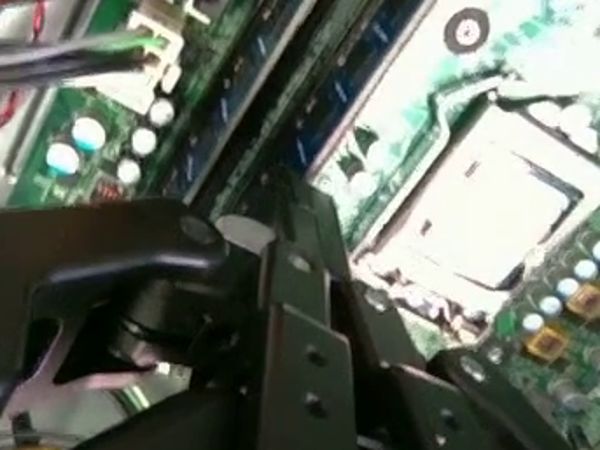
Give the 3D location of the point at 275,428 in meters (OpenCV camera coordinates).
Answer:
(-0.003, 0.023, 0.078)

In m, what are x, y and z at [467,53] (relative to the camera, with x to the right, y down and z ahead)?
(0.041, -0.042, 0.177)

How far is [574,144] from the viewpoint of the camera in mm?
191

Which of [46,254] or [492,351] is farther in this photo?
[492,351]

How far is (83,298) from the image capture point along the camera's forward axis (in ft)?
0.315

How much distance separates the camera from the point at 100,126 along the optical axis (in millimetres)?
167

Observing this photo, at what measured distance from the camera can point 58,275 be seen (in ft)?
0.294

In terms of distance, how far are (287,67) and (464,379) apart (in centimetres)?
8.6

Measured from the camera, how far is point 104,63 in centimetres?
13.1

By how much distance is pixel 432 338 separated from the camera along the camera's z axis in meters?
0.218

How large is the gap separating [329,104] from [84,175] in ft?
0.213

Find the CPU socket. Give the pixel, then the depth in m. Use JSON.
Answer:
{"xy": [488, 203], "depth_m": 0.194}

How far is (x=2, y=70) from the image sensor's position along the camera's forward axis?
117 millimetres

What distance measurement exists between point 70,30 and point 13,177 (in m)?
0.045

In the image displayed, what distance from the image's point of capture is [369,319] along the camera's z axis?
12.3cm

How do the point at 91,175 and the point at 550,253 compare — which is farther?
the point at 550,253

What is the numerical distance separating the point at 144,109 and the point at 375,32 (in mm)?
55

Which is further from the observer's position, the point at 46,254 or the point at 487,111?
the point at 487,111
